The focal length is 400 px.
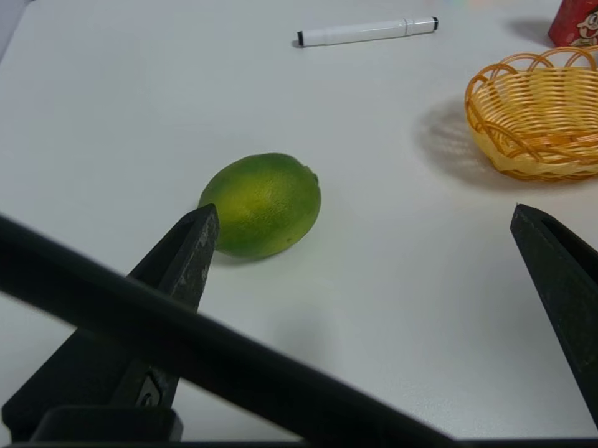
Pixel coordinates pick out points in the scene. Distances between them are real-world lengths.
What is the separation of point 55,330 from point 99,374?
23.6 cm

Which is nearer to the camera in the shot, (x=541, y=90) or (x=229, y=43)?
(x=541, y=90)

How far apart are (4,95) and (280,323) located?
1.208 feet

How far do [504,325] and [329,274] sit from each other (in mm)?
116

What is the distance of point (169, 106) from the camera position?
386 millimetres

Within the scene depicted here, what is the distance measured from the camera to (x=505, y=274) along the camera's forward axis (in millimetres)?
259

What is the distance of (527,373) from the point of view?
223 mm

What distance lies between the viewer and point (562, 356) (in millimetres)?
225

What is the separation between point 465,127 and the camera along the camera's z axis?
1.113 ft

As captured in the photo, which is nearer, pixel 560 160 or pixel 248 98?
pixel 560 160

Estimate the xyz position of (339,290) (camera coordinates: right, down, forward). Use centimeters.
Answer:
(2.7, 4.4, 26.4)

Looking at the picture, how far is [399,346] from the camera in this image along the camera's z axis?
0.786 feet

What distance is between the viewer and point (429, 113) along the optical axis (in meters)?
0.35

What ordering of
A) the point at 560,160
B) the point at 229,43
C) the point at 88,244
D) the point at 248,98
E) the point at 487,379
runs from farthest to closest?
1. the point at 229,43
2. the point at 248,98
3. the point at 88,244
4. the point at 560,160
5. the point at 487,379

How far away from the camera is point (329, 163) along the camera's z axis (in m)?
0.33

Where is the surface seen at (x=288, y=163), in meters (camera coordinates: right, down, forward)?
(-0.006, -0.038, 0.258)

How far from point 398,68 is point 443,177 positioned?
144 mm

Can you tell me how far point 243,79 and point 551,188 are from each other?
0.965 feet

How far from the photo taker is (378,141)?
339 mm

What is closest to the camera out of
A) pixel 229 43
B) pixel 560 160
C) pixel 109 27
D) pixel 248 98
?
pixel 560 160

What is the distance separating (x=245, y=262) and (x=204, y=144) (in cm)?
12.6

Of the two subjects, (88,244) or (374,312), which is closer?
(374,312)

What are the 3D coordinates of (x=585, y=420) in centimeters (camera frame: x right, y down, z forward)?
(15.8, 10.9, 20.6)
